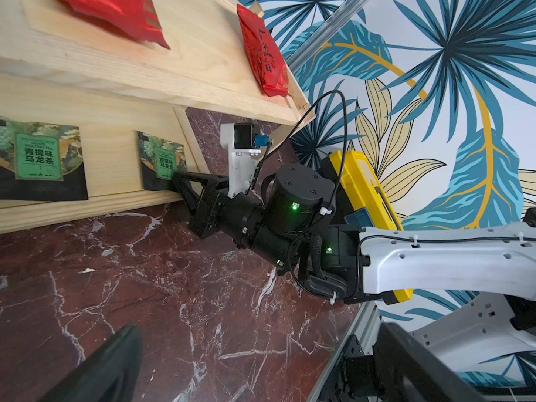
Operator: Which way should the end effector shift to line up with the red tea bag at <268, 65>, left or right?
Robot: right
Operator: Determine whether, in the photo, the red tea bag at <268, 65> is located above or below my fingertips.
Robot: above
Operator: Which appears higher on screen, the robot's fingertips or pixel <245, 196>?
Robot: pixel <245, 196>
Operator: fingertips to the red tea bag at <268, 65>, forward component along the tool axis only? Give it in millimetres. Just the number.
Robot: 240
